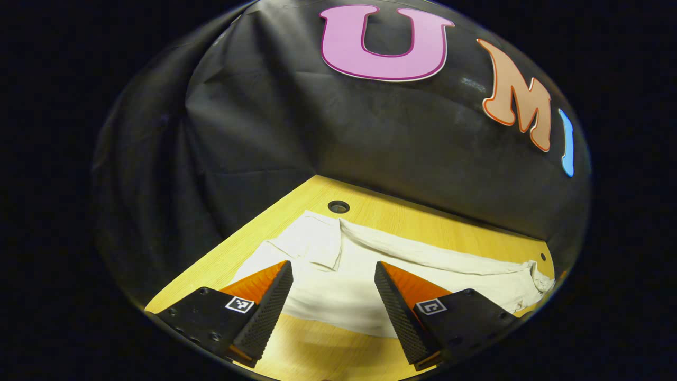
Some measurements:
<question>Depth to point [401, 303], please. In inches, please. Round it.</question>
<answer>I'd estimate 3 inches.</answer>
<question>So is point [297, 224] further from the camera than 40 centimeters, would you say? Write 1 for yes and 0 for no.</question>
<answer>0</answer>
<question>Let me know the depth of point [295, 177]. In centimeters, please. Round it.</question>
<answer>Approximately 47 centimeters.</answer>
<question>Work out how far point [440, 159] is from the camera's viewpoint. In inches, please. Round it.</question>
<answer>Its depth is about 12 inches.</answer>
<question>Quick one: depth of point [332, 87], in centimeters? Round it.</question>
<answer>The camera is 30 centimeters from point [332, 87].</answer>
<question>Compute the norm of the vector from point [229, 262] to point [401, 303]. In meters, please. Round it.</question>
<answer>About 0.26 meters.</answer>
